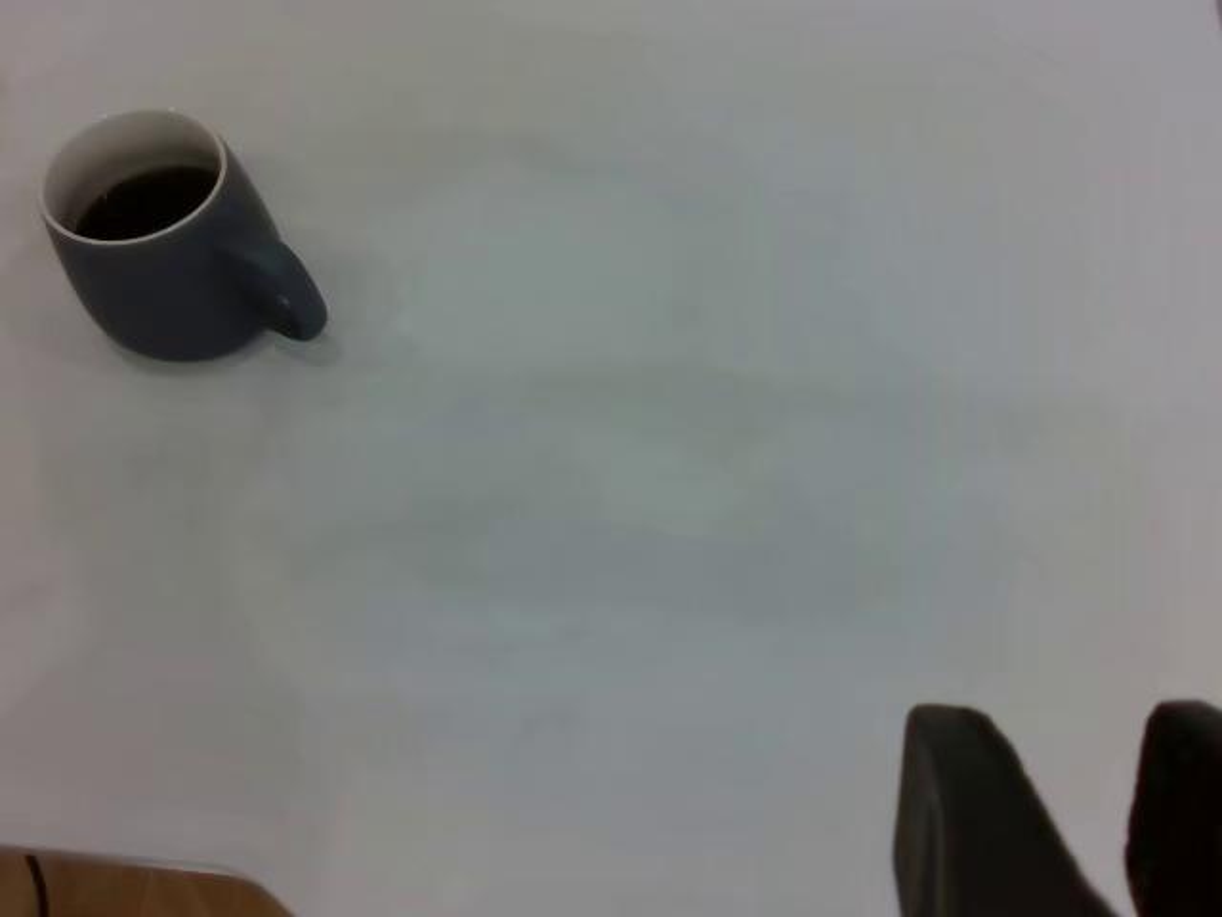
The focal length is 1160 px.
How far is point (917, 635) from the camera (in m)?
0.51
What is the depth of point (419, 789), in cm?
47.5
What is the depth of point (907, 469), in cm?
55.1
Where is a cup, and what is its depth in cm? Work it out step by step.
Position in the image: (176, 258)
Endpoints: (85, 304), (257, 197)
Size in the image = √((257 - 85)² + (304 - 197)²) = 203 px
Actual size ≈ 9.2 cm
Distance = focal length × actual size / size in the image = 1160 × 9.2 / 203 = 52.6 cm
